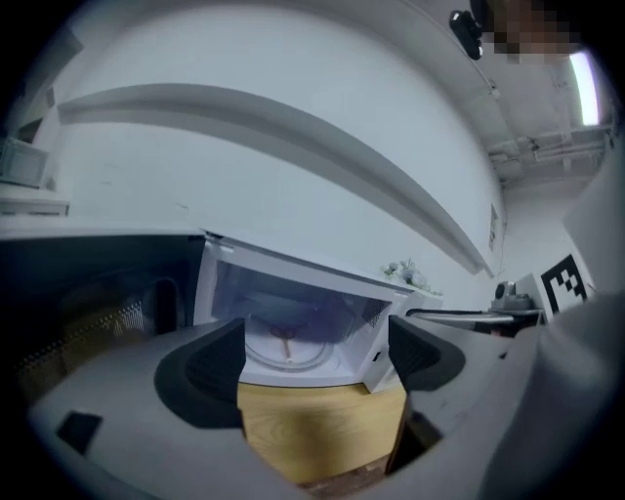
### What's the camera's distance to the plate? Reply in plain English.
Roughly 27.8 centimeters.

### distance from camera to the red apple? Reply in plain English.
There isn't a red apple in this view.

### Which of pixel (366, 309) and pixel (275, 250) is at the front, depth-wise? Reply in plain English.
Pixel (275, 250) is closer to the camera.

